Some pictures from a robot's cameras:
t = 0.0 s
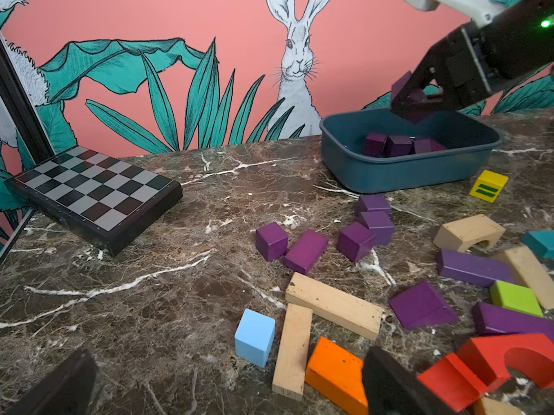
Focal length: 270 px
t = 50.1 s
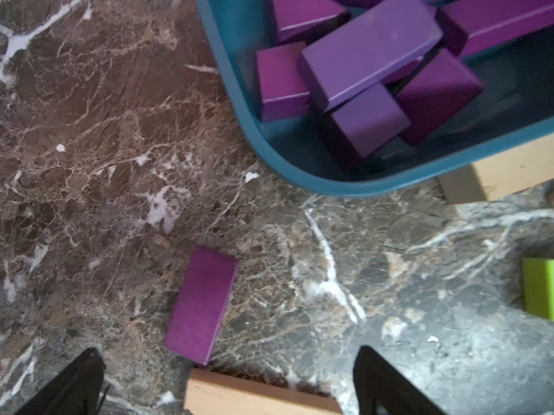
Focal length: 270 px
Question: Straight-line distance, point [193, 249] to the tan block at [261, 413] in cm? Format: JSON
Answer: {"result_cm": 9.6}

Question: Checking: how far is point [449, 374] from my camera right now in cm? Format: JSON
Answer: {"result_cm": 18.1}

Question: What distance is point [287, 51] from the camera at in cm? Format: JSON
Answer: {"result_cm": 15.5}

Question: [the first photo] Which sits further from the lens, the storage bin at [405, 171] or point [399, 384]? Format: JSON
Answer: {"result": "storage bin at [405, 171]"}

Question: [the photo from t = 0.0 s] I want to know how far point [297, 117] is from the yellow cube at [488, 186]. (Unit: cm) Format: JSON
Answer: {"result_cm": 34.4}

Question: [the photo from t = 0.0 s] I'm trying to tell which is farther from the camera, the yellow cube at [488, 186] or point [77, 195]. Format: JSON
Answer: {"result": "yellow cube at [488, 186]"}

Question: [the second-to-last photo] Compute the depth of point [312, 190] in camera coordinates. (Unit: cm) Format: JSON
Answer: {"result_cm": 46.0}

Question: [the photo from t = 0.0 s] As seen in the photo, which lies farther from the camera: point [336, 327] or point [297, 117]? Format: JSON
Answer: {"result": "point [297, 117]"}

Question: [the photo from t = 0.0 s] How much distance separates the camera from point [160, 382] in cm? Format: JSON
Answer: {"result_cm": 22.8}

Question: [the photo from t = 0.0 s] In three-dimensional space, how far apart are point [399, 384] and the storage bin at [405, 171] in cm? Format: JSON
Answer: {"result_cm": 38.9}

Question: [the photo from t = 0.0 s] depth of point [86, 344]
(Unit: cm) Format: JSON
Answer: {"result_cm": 24.3}

